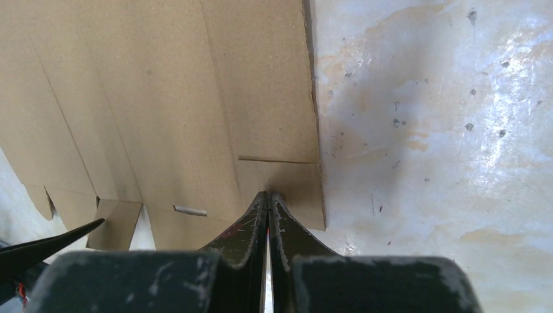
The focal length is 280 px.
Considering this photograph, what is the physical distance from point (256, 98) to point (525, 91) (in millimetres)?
101

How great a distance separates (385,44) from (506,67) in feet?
0.128

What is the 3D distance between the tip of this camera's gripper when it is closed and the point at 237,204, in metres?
0.027

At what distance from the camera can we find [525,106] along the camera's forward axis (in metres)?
0.093

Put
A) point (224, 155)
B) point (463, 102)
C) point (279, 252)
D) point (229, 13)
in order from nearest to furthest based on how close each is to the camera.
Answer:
point (279, 252)
point (463, 102)
point (229, 13)
point (224, 155)

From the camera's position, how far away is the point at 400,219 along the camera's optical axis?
127mm

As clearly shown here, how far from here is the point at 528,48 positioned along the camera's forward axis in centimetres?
8.7

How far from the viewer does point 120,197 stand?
220 mm

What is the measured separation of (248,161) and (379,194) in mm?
67

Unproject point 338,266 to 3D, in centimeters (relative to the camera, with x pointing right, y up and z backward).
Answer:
(0.7, -1.3, -3.3)

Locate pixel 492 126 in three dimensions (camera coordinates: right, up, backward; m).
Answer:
(0.077, 0.011, -0.099)

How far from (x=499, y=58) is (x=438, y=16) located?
0.078 ft

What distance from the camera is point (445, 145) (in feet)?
0.354

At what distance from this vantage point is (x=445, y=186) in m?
0.113

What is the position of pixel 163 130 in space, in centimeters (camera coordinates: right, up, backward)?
(-6.8, 1.7, -16.9)

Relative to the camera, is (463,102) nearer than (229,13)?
Yes

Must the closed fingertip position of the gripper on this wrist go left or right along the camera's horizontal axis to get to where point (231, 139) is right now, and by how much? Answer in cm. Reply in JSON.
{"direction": "left", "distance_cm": 2.0}

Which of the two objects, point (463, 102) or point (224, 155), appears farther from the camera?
point (224, 155)

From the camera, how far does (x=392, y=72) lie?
106 millimetres

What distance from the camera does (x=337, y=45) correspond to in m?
0.112

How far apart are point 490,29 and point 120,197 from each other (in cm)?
24.3

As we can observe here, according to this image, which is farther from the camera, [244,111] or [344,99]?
[244,111]

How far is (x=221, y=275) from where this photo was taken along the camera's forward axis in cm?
3.6

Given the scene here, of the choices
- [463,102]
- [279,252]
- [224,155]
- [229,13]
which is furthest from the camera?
[224,155]

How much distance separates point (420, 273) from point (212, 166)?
142 mm

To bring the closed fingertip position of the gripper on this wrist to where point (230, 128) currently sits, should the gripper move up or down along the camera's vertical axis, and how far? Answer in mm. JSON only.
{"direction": "up", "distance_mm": 36}

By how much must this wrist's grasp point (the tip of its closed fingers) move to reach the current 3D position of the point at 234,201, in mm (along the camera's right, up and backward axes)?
(-21, -5, -18)
